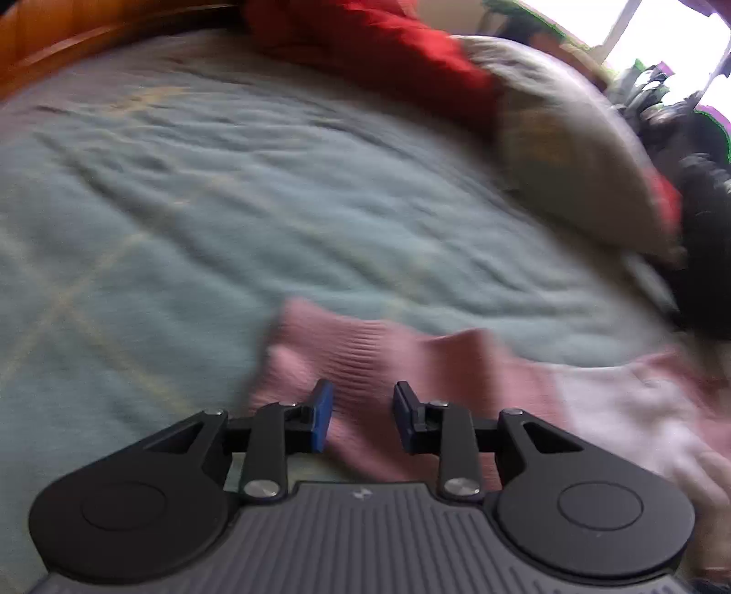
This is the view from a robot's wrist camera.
Q: How much further from the lens than the point at (x=490, y=356) is the point at (x=589, y=92)? Answer in a sentence.
A: The point at (x=589, y=92) is 33.9 cm farther back.
Q: Relative to the camera, is the point at (x=264, y=238) nearer than the point at (x=207, y=277)? Reply YES or NO.
A: NO
Q: farther from camera: the point at (x=173, y=233) or the point at (x=531, y=127)? Answer in a sentence.
A: The point at (x=531, y=127) is further.
Q: what depth is the point at (x=268, y=321) at
Tell me briefly.
A: 17.7 cm, roughly.
Q: what's the real distance the point at (x=268, y=321) to the point at (x=264, y=238)
Tell me briefly.
A: Estimated: 6.4 cm.
